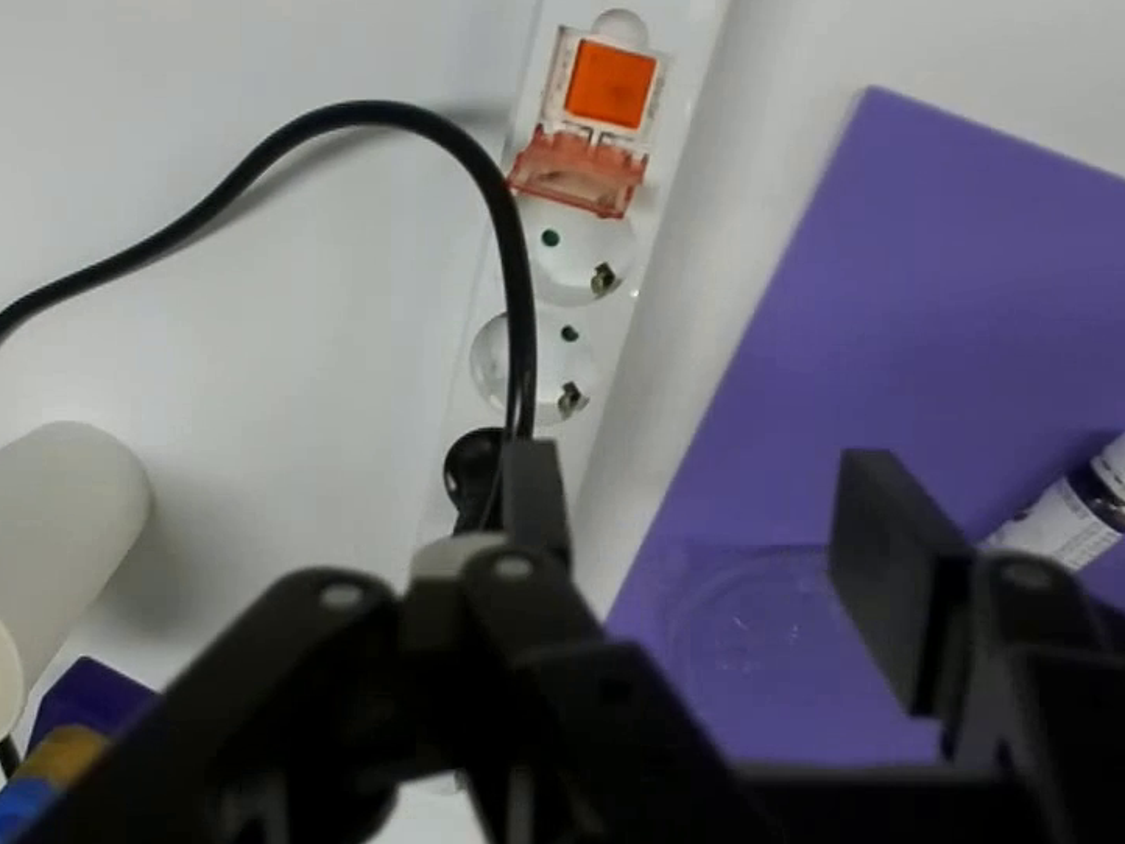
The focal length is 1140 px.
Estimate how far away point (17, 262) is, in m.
0.434
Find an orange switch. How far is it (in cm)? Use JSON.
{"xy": [611, 81], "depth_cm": 31.3}
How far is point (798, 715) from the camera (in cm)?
43.2
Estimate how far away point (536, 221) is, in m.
0.342
